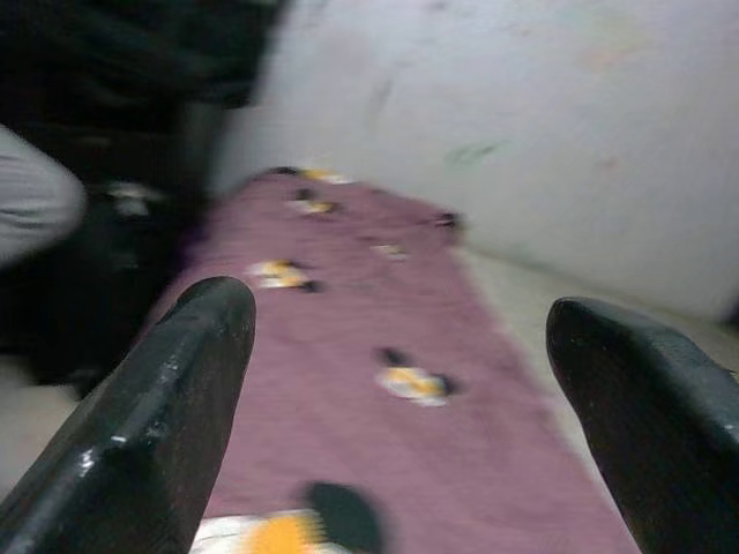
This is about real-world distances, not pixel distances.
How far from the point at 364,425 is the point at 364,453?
0.05 m

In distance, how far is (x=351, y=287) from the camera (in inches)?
37.07

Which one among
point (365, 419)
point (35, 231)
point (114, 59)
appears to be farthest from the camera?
point (114, 59)

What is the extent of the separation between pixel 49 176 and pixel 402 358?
2.118 feet

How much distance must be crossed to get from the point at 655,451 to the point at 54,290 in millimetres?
1046

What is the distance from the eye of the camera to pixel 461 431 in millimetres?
671

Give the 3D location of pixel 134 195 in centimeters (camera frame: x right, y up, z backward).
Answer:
(-52.1, 17.7, -103.6)

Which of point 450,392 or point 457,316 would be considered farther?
point 457,316

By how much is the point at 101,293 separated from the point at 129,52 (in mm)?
467

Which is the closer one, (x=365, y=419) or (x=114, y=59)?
(x=365, y=419)

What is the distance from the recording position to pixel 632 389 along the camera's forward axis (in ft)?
0.24

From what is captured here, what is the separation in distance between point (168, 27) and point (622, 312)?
3.315 ft

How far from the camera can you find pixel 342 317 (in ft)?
2.77

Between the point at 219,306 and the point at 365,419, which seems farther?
the point at 365,419

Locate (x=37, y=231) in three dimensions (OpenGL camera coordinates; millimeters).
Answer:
(-525, 70, -740)

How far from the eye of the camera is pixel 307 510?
47.6 cm

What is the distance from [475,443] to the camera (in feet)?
2.14

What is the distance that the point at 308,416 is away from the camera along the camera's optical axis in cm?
60.0

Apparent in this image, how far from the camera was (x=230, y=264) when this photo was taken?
0.88 meters

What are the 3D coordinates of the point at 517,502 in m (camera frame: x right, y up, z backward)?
(0.183, -0.281, -0.577)

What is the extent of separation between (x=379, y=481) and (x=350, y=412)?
11.3 centimetres

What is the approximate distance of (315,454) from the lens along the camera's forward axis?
54.8 cm

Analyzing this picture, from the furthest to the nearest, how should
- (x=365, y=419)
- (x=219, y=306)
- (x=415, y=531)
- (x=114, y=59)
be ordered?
(x=114, y=59)
(x=365, y=419)
(x=415, y=531)
(x=219, y=306)
